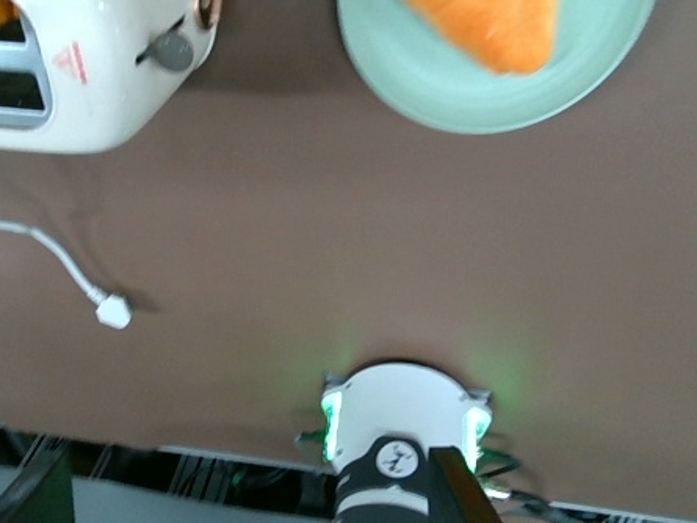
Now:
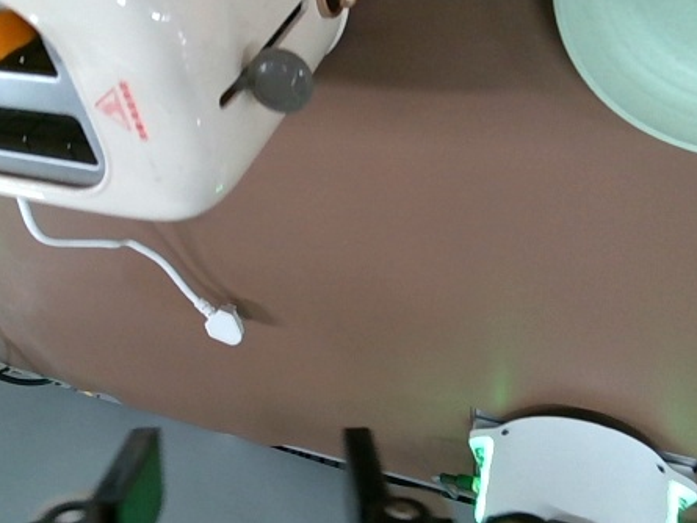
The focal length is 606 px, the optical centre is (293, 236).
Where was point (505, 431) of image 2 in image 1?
[348, 385]
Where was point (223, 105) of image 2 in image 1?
[137, 64]
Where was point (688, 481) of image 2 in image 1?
[484, 409]
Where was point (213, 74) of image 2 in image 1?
[132, 43]
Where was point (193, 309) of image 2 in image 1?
[85, 299]
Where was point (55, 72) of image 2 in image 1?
[24, 40]
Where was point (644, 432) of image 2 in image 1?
[448, 372]
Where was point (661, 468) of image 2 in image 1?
[462, 398]
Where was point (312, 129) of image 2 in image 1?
[190, 126]
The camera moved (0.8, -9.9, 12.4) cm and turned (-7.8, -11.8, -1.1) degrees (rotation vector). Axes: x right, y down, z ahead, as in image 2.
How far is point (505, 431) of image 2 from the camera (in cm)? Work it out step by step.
Match in image 1: (348, 385)
Lens distortion: small
Without the rotation = (348, 385) rotated by (7.8, 11.8, 1.1) degrees = (473, 306)
Parallax in y = 306 - 431 = -125 px
Pixels from centre = 306 - 236 = 70 px
Depth = (focal length × move down - pixels from centre × move ahead) / parallax = (606 × (-9.9) - 70 × 12.4) / (-125) = (-5999.4 - 868) / (-125) = -6867.4 / (-125) = 54.9 cm
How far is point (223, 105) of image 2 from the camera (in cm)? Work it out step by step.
Match in image 1: (137, 64)
Lens distortion: small
Without the rotation = (137, 64) rotated by (7.8, 11.8, 1.1) degrees = (265, -24)
Parallax in y = -24 - 105 = -129 px
Pixels from centre = -24 - 236 = -260 px
Depth = (focal length × move down - pixels from centre × move ahead) / parallax = (606 × (-9.9) - (-260) × 12.4) / (-129) = (-5999.4 - (-3224)) / (-129) = -2775.4 / (-129) = 21.5 cm
